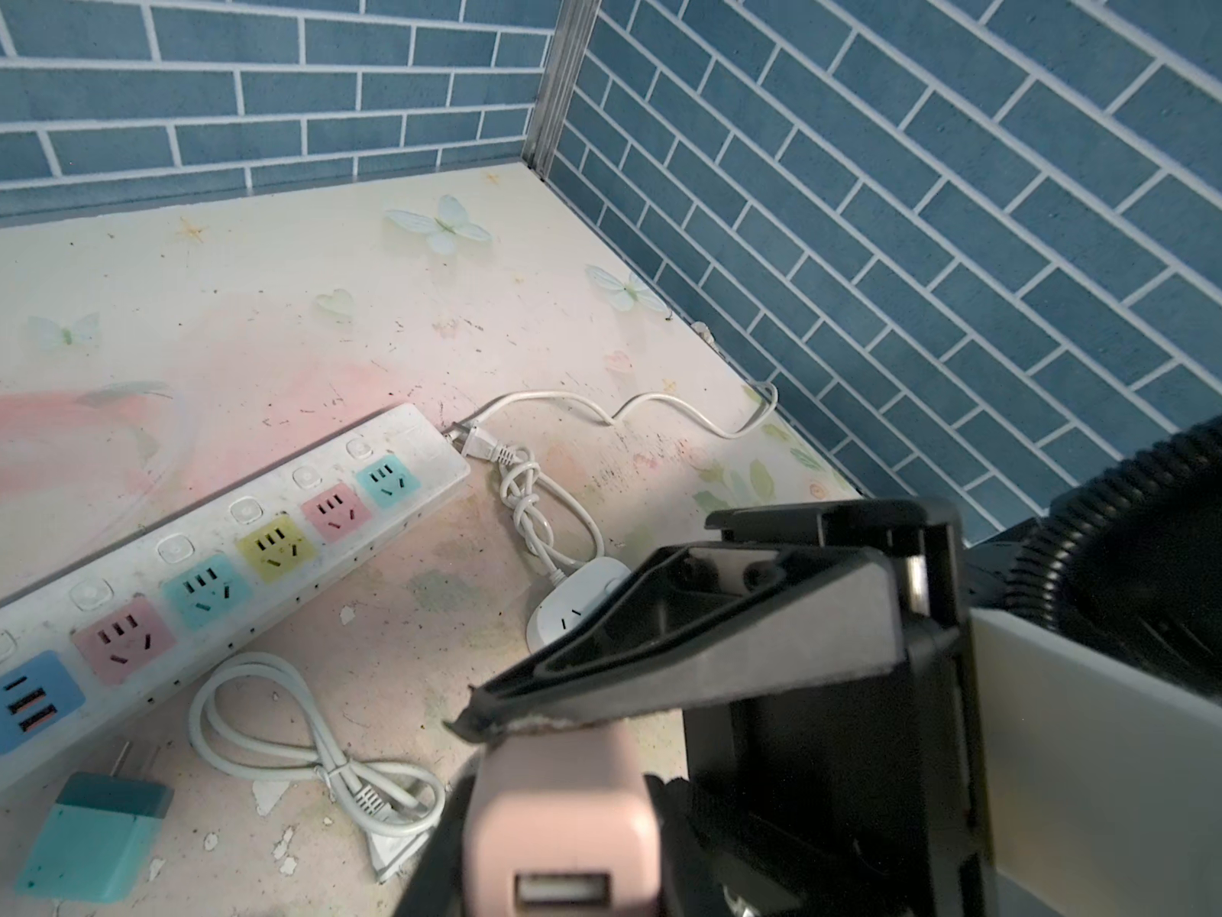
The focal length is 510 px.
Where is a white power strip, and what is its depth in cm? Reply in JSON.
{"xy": [111, 635], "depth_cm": 26.9}
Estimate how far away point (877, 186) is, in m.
0.55
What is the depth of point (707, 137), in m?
0.64
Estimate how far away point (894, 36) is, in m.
0.49
